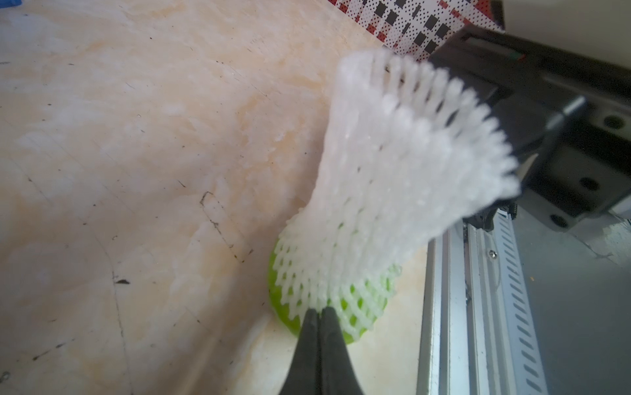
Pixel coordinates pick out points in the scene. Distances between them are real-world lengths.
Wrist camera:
The distance separating the spot at (506, 269) and the spot at (254, 122) is roughly three hundred twenty-eight millimetres.
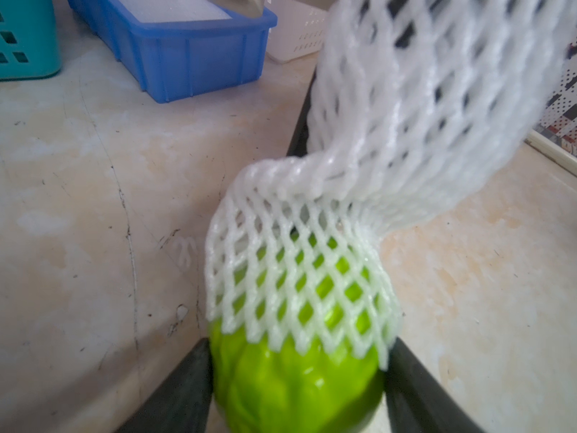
The distance separating the spot at (95, 263) and the spot at (33, 152) is roughly ninety-one millimetres.
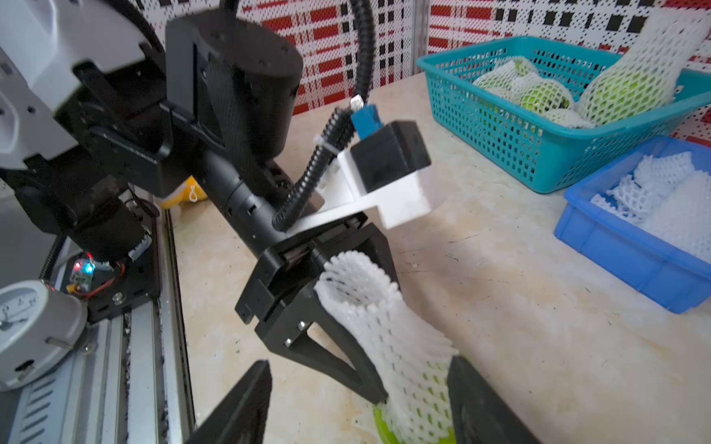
The distance separating the spot at (582, 252) and the spot at (529, 37) is roughly four hundred sixty-three millimetres.
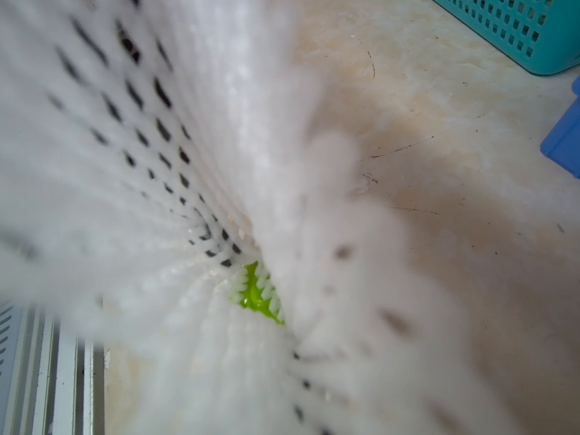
The distance separating the spot at (380, 162) and the spot at (546, 128) is roughly one hundred thirty-one millimetres.
